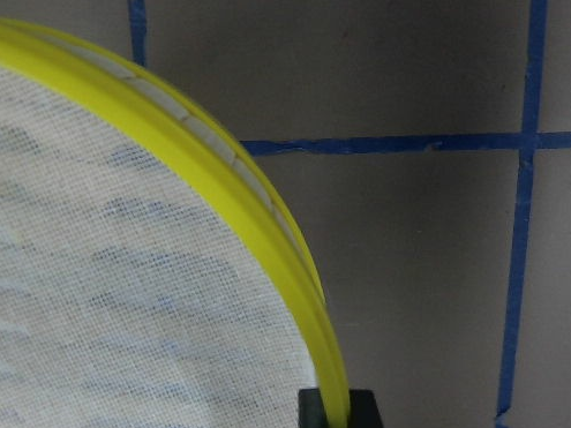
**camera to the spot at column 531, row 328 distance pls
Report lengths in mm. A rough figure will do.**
358mm

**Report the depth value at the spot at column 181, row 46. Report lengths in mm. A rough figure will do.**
326mm

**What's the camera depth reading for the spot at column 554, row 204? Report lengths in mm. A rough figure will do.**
338mm

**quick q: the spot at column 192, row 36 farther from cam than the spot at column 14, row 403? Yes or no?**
yes

